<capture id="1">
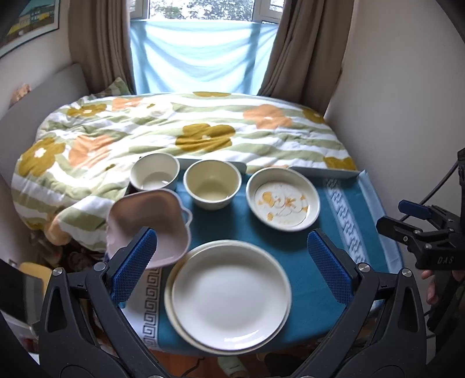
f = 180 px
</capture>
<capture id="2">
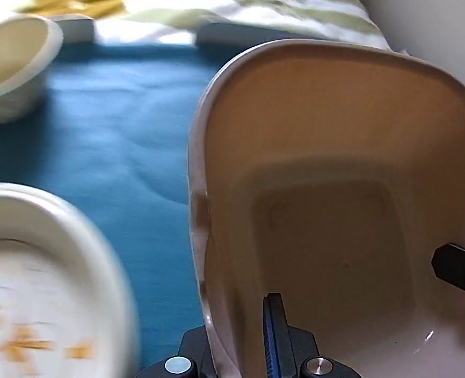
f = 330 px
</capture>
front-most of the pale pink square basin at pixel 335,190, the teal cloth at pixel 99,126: pale pink square basin
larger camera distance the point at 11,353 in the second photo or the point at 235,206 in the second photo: point at 11,353 in the second photo
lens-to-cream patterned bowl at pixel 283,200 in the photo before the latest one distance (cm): 39.8
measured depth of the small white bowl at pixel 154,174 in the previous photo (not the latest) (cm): 39.2
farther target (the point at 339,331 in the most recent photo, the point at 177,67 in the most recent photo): point at 177,67 in the most recent photo
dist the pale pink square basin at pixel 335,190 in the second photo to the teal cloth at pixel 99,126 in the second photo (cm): 22.0
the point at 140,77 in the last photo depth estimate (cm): 31.5
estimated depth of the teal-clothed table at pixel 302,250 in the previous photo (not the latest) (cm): 32.2
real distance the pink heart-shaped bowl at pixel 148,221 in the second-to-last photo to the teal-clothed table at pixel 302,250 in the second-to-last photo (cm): 31.2
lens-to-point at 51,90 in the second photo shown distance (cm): 28.6
